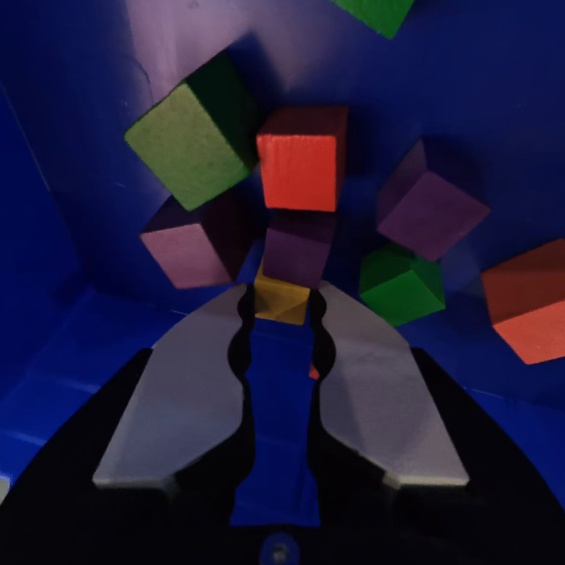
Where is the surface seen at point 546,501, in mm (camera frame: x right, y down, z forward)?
(45, 38, 55)

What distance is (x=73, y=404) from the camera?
0.477ft

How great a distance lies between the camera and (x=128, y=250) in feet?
0.515

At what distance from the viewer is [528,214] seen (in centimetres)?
10.6

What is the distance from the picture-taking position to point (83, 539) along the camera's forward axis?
5.0 centimetres

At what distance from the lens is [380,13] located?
6.8 cm

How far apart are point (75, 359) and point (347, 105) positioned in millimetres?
154

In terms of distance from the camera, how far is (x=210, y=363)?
0.086 metres

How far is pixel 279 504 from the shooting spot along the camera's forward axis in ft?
0.421

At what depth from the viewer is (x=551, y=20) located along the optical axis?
7.9cm

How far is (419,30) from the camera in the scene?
0.085 metres

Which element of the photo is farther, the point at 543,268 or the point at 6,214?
the point at 6,214

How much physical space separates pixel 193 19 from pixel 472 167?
8.3 centimetres

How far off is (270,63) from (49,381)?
154mm

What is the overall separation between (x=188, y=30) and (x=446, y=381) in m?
0.110

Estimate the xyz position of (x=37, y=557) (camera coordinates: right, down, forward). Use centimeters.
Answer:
(-3.7, 4.2, 4.8)

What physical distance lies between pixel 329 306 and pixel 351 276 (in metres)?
0.032

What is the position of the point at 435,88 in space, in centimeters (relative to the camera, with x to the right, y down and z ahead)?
(3.8, -4.7, 9.1)

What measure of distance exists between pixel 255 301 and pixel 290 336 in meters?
0.054
